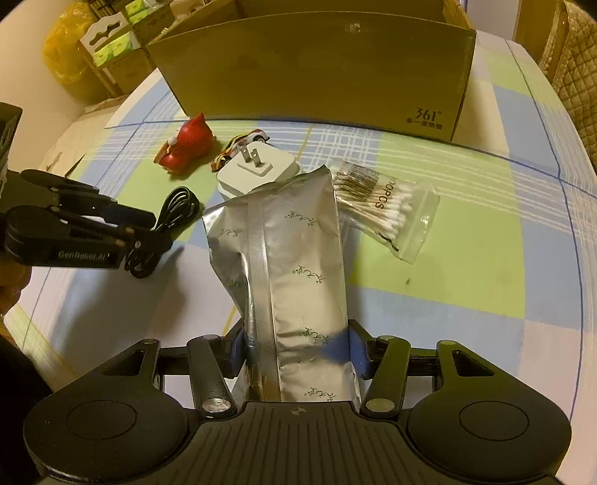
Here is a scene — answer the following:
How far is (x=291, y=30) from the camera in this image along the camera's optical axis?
7.10 inches

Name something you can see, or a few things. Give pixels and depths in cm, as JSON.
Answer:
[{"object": "cardboard box", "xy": [317, 67], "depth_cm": 21.3}, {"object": "silver foil pouch", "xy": [291, 269], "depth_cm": 12.5}]

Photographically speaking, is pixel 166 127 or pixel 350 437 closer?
pixel 350 437

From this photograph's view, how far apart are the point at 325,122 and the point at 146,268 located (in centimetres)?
23.5

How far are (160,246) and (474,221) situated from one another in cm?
26.2

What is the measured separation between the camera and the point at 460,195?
8.50 inches

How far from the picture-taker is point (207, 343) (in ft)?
0.290

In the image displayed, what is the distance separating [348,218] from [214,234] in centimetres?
11.6

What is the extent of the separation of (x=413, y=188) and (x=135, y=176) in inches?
12.67

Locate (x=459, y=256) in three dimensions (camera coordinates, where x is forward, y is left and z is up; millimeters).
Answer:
(194, -127, 2)

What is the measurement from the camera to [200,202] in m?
0.261

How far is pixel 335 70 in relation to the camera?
210 millimetres

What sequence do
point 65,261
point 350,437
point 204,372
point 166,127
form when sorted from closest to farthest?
point 350,437
point 204,372
point 65,261
point 166,127

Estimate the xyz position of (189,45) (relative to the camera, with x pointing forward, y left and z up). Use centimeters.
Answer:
(21.3, 11.2, 22.2)

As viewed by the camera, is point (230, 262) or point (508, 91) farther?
point (508, 91)

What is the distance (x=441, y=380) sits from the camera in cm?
6.6

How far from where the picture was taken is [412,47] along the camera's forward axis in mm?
162

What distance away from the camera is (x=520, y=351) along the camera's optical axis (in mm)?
151
